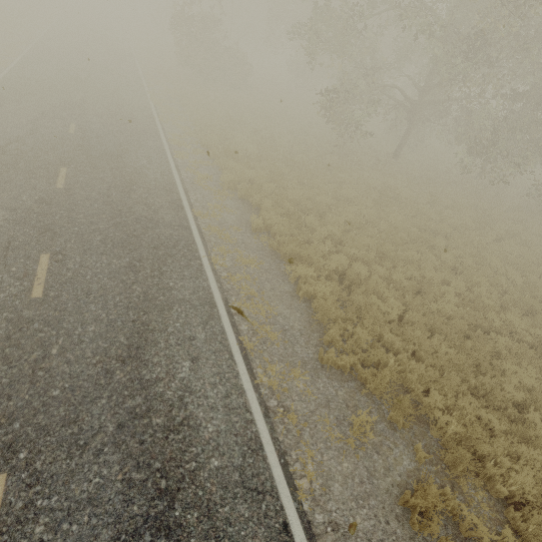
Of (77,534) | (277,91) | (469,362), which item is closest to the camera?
(77,534)

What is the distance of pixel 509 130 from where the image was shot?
1666 cm

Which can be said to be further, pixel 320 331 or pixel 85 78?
pixel 85 78

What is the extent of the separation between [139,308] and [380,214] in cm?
1127

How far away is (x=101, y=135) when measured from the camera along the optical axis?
565 inches

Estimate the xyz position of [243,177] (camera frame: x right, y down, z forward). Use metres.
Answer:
(-1.14, -3.91, 13.80)

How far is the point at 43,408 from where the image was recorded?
5.02m

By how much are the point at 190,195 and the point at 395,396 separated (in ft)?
31.6

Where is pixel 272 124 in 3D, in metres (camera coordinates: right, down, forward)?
(0.20, -9.75, 22.04)

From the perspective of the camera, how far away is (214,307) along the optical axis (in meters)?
7.59

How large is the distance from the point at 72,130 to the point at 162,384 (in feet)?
42.9

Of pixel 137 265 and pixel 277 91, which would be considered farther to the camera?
pixel 277 91

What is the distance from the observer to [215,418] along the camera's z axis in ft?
17.8

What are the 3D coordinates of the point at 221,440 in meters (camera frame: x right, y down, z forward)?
(-0.81, 2.80, 5.14)

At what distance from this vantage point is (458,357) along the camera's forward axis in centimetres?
727

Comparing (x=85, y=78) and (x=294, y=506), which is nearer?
(x=294, y=506)

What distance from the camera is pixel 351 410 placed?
623 cm

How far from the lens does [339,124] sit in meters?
19.6

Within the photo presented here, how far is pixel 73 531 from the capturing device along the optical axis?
3.91m

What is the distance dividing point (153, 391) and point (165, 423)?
2.11ft

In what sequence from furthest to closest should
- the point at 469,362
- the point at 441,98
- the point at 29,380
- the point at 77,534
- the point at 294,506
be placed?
1. the point at 441,98
2. the point at 469,362
3. the point at 29,380
4. the point at 294,506
5. the point at 77,534

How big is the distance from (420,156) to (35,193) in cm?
2409

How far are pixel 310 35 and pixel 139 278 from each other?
55.0ft
